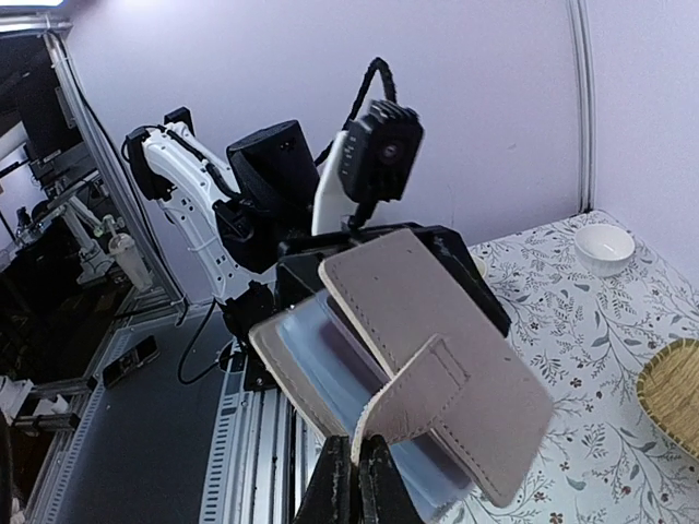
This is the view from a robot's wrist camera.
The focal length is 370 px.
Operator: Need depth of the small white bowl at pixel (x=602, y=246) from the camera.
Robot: 59.6 cm
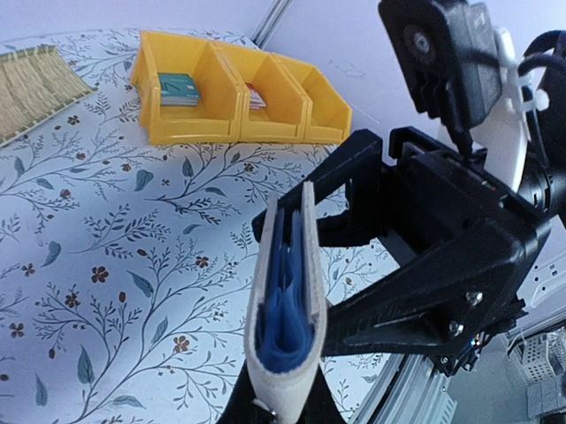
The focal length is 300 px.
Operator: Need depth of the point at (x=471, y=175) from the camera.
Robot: 11.2 cm
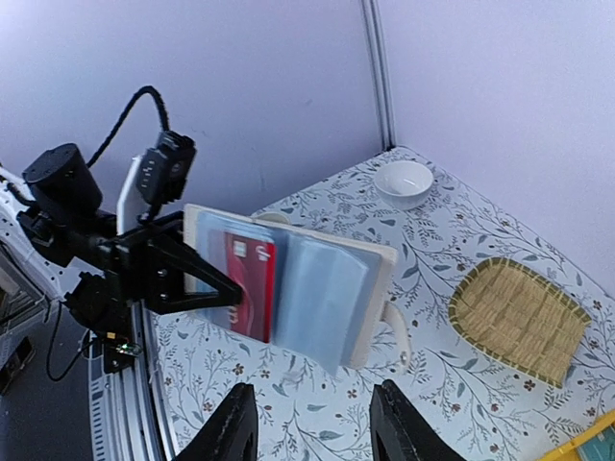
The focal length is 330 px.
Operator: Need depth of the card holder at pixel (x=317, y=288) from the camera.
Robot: 21.8 cm
